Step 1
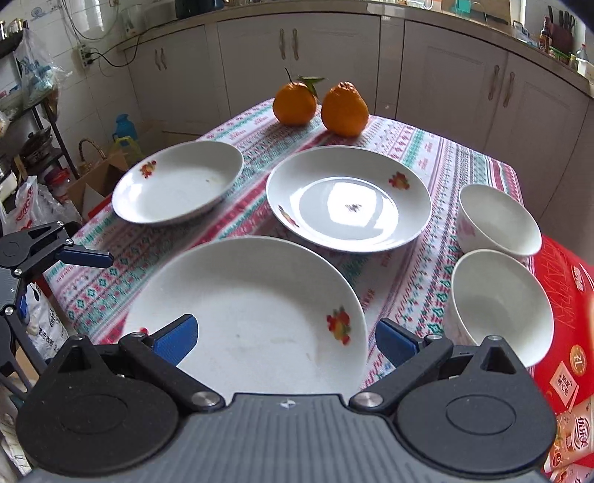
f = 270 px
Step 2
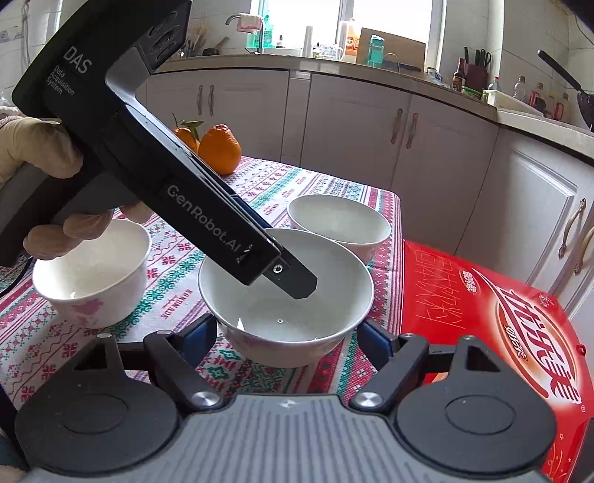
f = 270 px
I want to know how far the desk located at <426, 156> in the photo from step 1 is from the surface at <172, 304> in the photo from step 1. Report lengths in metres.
0.426 m
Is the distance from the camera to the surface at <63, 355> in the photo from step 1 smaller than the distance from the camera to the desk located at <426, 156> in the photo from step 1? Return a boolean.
true
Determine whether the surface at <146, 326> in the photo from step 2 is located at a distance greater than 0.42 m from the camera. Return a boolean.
false
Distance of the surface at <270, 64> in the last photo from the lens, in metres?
0.881 m
